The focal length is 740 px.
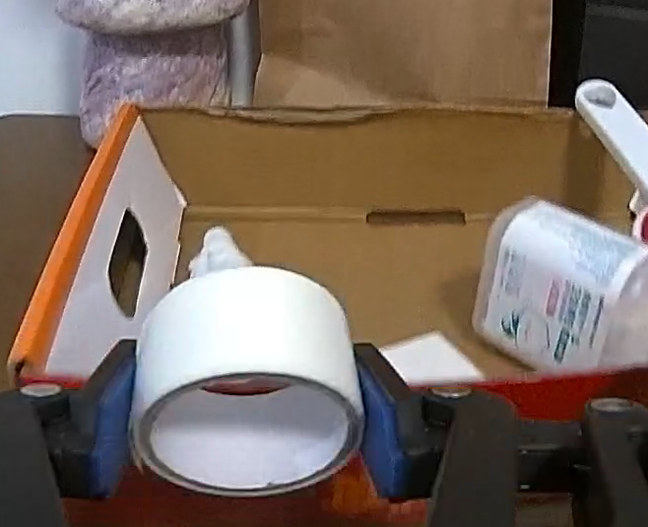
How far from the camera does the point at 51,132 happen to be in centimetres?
52.8

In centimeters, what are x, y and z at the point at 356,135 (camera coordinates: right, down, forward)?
(1.8, -7.0, 40.1)

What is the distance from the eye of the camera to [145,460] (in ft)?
0.441

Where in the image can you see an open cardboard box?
[96,249]

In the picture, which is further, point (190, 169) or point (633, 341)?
point (190, 169)

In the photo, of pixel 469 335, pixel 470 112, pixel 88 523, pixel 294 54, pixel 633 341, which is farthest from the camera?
pixel 294 54

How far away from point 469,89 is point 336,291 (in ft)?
0.636

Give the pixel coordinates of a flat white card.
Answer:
(436, 359)

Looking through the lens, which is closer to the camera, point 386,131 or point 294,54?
point 386,131

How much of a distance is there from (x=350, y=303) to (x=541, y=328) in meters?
0.102

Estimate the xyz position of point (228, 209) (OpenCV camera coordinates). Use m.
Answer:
(-0.054, -0.031, 0.415)

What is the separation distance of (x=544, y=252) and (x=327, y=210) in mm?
169

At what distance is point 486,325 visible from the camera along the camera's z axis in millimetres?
311

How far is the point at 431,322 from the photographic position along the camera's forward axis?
345 mm

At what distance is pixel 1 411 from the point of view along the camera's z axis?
0.093 meters

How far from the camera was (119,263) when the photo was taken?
0.289 metres

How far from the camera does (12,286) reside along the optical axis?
347 millimetres

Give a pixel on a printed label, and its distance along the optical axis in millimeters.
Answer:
[567,290], 271 millimeters

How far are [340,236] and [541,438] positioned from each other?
307 millimetres

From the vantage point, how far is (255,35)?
53.8cm
